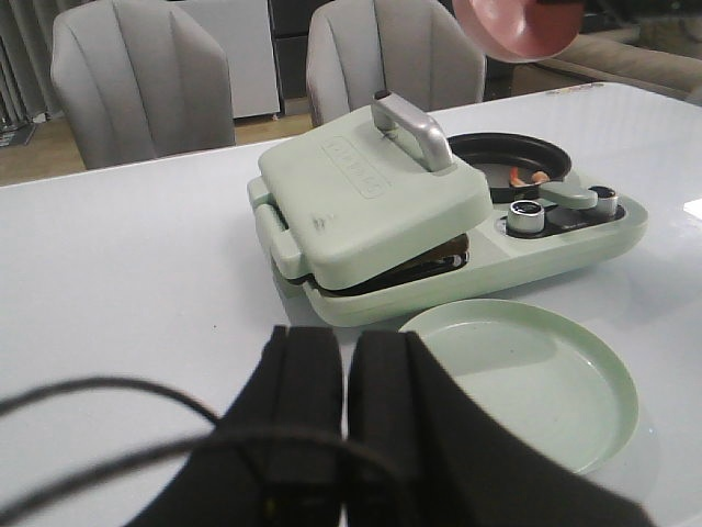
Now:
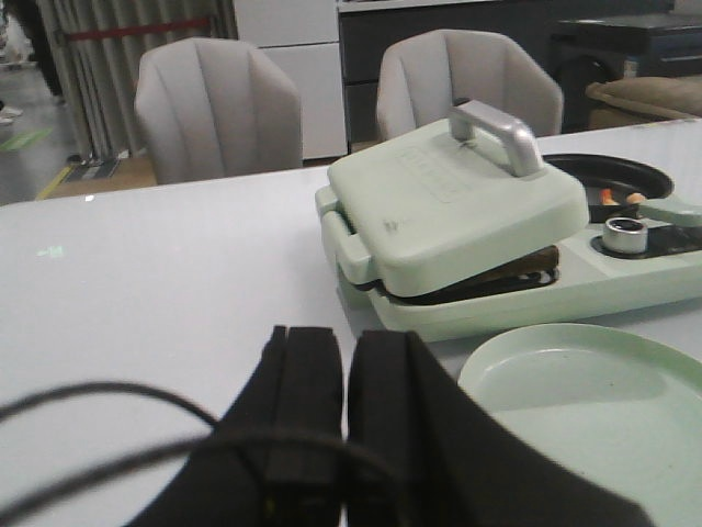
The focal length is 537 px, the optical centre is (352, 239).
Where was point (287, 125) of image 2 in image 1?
[216, 90]
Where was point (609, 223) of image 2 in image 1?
[512, 206]
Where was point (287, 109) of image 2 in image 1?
[215, 73]
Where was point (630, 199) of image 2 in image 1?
[534, 177]
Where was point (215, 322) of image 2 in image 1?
[158, 316]
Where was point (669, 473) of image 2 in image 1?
[555, 426]
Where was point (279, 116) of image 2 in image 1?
[207, 81]
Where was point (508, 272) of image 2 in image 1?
[424, 260]
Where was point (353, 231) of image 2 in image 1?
[285, 225]
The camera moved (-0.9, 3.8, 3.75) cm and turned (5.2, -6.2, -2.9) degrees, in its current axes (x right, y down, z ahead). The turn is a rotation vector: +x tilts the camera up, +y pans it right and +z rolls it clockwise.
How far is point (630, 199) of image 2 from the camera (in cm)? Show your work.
In image 1: (534, 177)
Lens distortion: small
Without the rotation = (534, 177) rotated by (-5.2, 6.2, 2.9) degrees = (602, 236)
Disparity in y = 236 − 199 = 37 px
Pixels from centre = 236 − 239 = -3 px
Depth = (focal length × move down − pixels from centre × move ahead) ÷ disparity = (537 × 3.8 − (-3) × 3.75) ÷ 37 = (2040.6 − (-11.25)) ÷ 37 = 2051.85 ÷ 37 = 55.5 cm
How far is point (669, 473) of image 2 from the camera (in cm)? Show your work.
In image 1: (555, 426)
Lens distortion: small
Without the rotation = (555, 426) rotated by (-5.2, 6.2, 2.9) degrees = (622, 506)
Disparity in x = 622 − 669 = -47 px
Pixels from centre = 622 − 352 = 270 px
Depth = (focal length × move right − pixels from centre × move ahead) ÷ disparity = (537 × (-0.9) − 270 × 3.75) ÷ (-47) = (-483.3 − 1012.5) ÷ (-47) = -1495.8 ÷ (-47) = 31.8 cm
